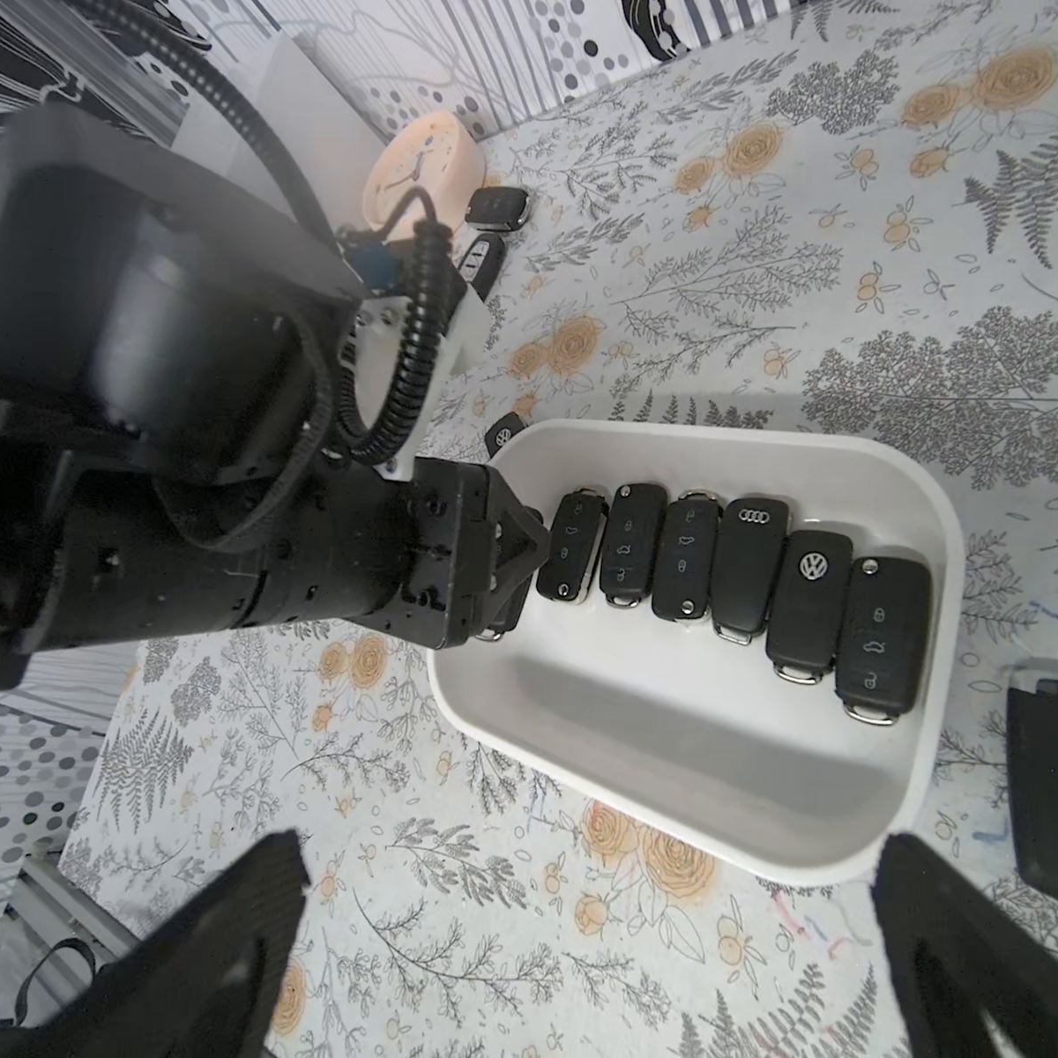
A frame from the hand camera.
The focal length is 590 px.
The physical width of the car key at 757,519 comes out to 3.1 centimetres.
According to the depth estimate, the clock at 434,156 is 56.1 centimetres from the camera.
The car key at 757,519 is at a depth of 30.0 centimetres.
